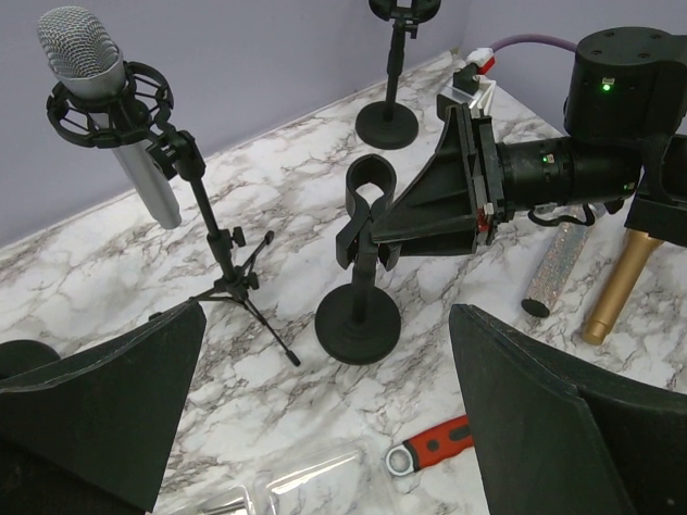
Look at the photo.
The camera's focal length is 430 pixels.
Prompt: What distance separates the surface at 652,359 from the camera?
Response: 538 mm

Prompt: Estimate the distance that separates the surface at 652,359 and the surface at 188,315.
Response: 612 mm

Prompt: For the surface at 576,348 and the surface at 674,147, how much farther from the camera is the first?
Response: 244 mm

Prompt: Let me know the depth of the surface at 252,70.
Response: 642 mm

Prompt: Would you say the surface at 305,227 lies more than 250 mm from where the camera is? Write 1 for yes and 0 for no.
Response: 1

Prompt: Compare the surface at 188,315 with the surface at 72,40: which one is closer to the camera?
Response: The surface at 188,315

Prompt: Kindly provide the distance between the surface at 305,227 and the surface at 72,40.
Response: 379 mm

